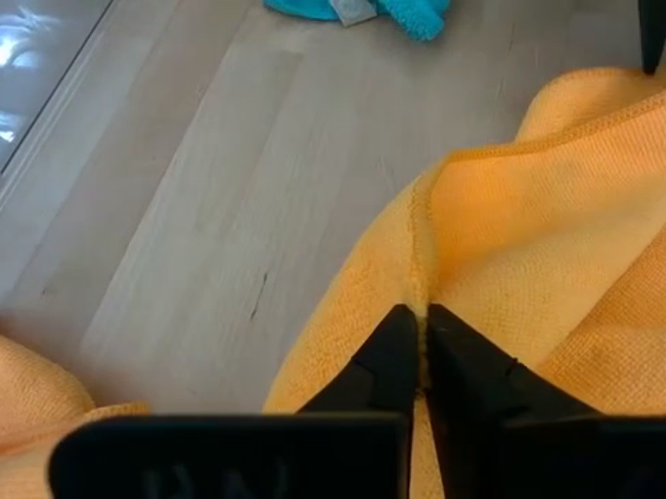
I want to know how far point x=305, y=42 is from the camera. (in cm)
26.5
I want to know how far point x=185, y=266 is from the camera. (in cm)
22.1
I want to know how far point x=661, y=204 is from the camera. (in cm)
16.8
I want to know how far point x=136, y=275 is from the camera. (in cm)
22.4
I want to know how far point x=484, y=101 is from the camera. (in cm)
22.7
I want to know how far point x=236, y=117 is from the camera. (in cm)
25.2
